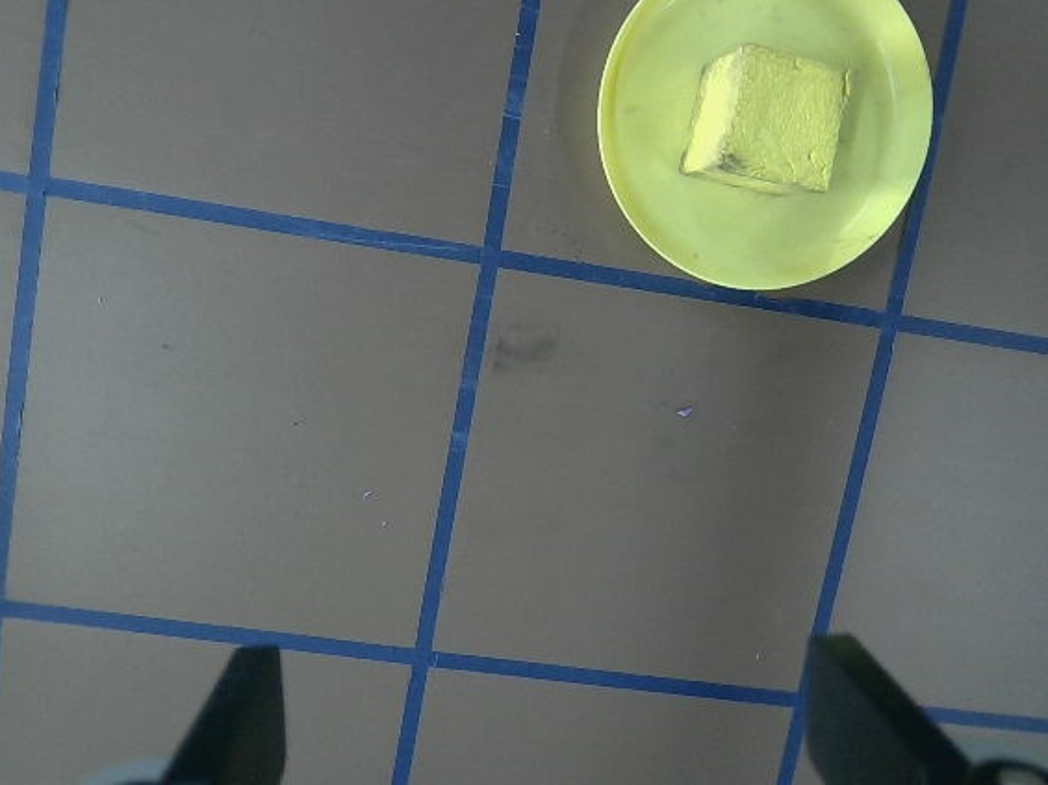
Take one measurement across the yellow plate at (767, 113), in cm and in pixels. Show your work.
Physical size ~ 18.5 cm
Edges: (598, 113), (930, 113)
Apparent size = 930 - 598 = 332 px
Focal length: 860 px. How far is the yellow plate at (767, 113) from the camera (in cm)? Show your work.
Distance from the camera = focal length * physical size / apparent size = 860 * 18.5 / 332 = 47.9 cm
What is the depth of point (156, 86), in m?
0.454
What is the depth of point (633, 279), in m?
0.488
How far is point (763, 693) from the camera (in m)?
0.531
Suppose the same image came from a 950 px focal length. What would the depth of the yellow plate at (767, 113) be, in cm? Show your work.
Distance from the camera = focal length * physical size / apparent size = 950 * 18.5 / 332 = 52.9 cm
